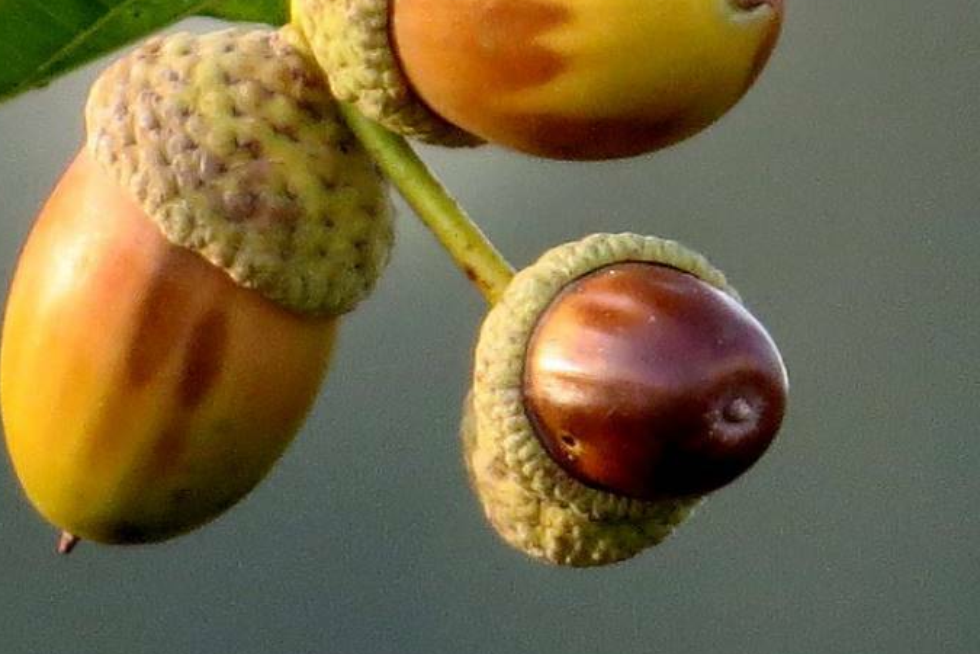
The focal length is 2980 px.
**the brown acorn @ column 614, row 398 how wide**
0.8 in

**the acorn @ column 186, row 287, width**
0.8 in

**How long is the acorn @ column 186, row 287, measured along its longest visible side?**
1.4 in

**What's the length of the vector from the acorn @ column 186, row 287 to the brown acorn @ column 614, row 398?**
1.3 in

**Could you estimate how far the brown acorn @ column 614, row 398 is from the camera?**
6.6 in

